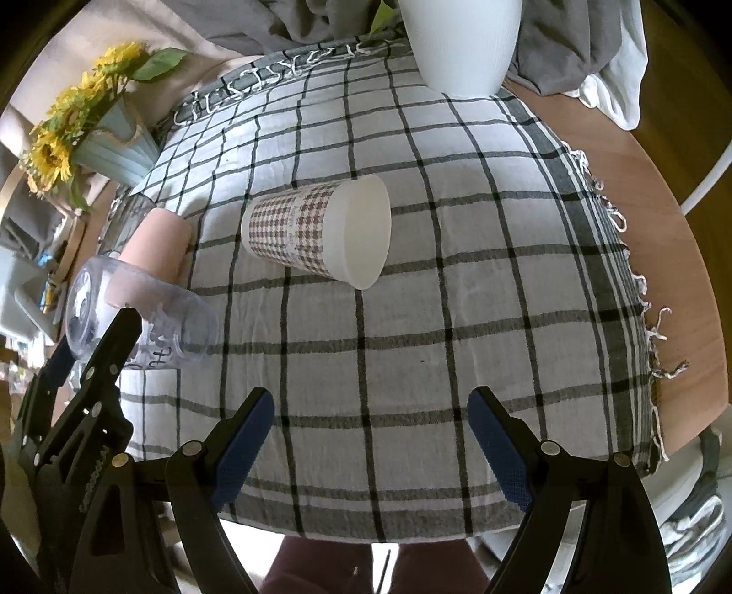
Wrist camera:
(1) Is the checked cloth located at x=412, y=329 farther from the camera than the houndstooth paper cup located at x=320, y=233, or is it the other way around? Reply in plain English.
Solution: The checked cloth is the farther one.
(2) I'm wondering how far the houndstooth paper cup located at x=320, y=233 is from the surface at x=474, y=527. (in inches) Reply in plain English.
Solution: About 8.1 inches apart.
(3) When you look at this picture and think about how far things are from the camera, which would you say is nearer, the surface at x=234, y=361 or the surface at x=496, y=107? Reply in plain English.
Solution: Going with the surface at x=234, y=361.
